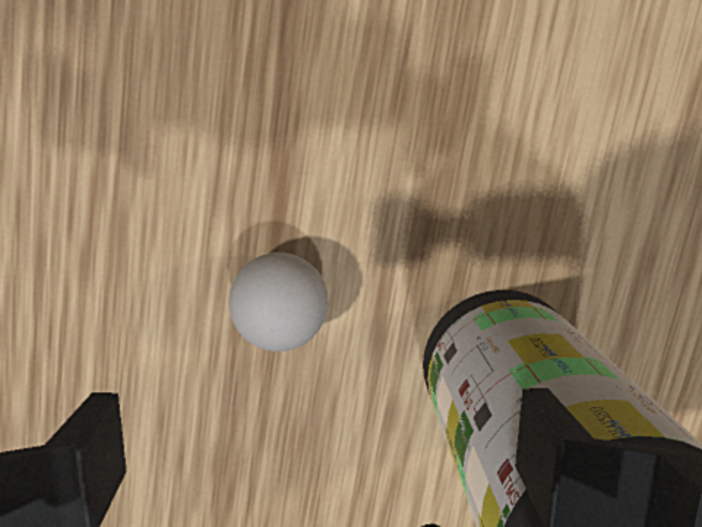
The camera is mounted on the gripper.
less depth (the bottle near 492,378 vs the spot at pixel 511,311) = the bottle near 492,378
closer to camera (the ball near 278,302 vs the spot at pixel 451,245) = the ball near 278,302
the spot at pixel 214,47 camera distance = 25 cm
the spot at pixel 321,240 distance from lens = 27 cm
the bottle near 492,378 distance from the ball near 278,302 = 8 cm
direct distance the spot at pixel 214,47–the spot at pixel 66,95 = 6 cm
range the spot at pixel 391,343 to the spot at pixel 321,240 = 6 cm
